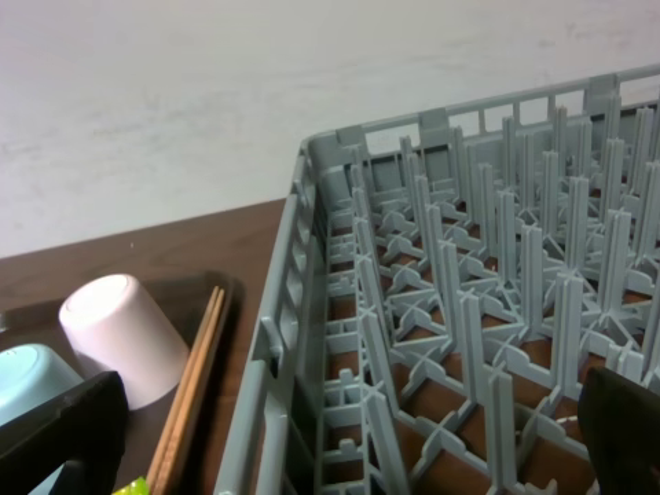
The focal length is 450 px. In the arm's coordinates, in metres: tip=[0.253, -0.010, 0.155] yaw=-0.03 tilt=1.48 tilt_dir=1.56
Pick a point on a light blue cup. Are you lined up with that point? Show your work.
Light blue cup: pixel (25, 373)
Going straight down, the gripper lands: below the picture
Offset right in the picture ≈ -0.211 m
Offset up in the picture ≈ 0.118 m
Picture right, in the arm's axes = (cos(yaw), sin(yaw)) = (cos(-0.03), sin(-0.03)) = (1.000, -0.030)
Picture up, in the arm's axes = (-sin(yaw), cos(yaw)) = (0.030, 1.000)
Move = offset right × picture right + offset up × picture up = -0.211 × (1.000, -0.030) + 0.118 × (0.030, 1.000) = (-0.207, 0.124) m
New position = tip + move = (0.253, -0.010) + (-0.207, 0.124) = (0.046, 0.114) m
Length of the move = √((-0.207)² + 0.124²) = 0.241 m
Lined up (within 0.02 m)? 0.241 ≥ 0.02, so no
